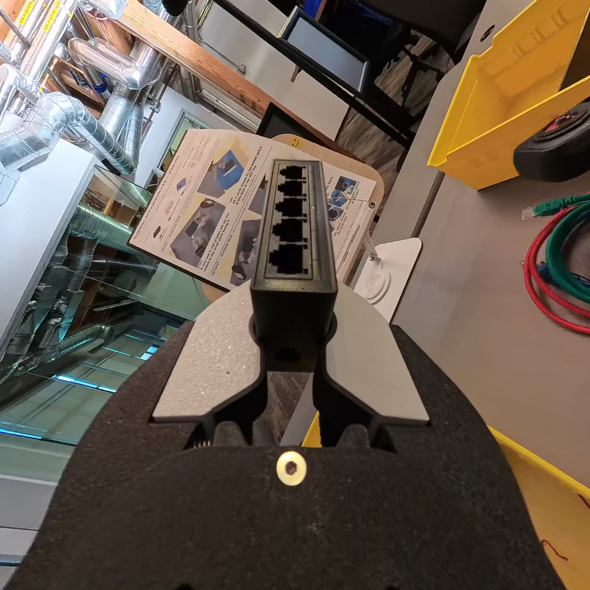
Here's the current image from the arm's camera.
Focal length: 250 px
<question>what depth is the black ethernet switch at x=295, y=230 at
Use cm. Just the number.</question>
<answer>8.9</answer>
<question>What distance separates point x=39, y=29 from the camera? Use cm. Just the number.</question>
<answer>186.3</answer>
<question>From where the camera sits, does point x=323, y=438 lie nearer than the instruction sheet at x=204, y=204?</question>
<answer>Yes</answer>
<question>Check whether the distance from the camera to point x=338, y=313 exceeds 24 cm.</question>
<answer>No</answer>
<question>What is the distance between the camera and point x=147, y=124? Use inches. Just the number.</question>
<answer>134.3</answer>
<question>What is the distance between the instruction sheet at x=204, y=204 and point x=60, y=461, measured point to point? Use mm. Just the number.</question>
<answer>3507</answer>
